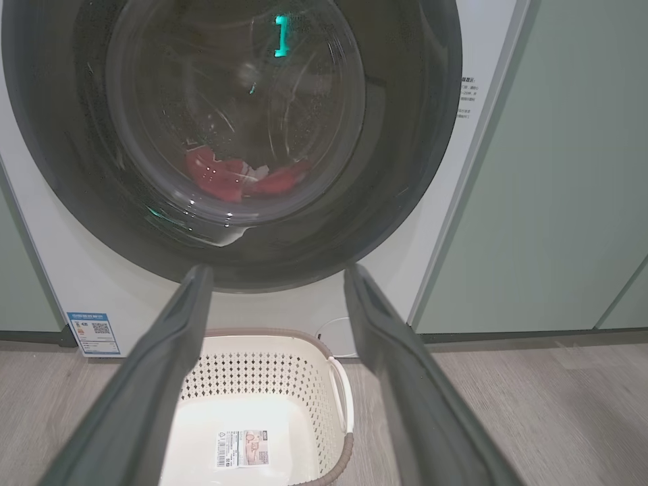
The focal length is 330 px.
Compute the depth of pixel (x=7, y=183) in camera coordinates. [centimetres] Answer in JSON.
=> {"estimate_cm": 40.7}
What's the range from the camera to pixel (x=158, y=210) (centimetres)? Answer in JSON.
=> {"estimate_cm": 43.3}
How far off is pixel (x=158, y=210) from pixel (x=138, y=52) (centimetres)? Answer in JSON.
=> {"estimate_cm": 19.2}
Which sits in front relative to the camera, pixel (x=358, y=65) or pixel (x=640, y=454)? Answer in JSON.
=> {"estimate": "pixel (x=358, y=65)"}
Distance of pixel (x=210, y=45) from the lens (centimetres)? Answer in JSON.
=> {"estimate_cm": 39.9}
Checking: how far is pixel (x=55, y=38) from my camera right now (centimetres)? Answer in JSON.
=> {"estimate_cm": 30.4}
